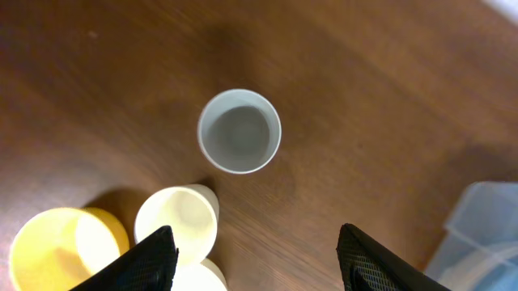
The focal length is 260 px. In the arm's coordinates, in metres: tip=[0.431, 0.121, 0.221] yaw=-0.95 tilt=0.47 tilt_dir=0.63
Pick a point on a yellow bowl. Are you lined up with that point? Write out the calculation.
Yellow bowl: pixel (70, 239)
Where the gripper would land: (259, 175)
Error right in the image: about -0.238 m
Error up in the image: about -0.083 m
Image right, in the arm's axes = (cos(yaw), sin(yaw)) = (cos(-0.95), sin(-0.95)) = (0.582, -0.813)
Image up, in the arm's axes = (-sin(yaw), cos(yaw)) = (0.813, 0.582)
Move = error right * image right + error up * image up = -0.238 * (0.582, -0.813) + (-0.083) * (0.813, 0.582) = (-0.206, 0.145) m
New position = tip + move = (0.431, 0.121) + (-0.206, 0.145) = (0.225, 0.266) m
Distance to move = sqrt((-0.206)^2 + 0.145^2) = 0.252 m
Lined up (within 0.02 m)? 0.252 >= 0.02, so no
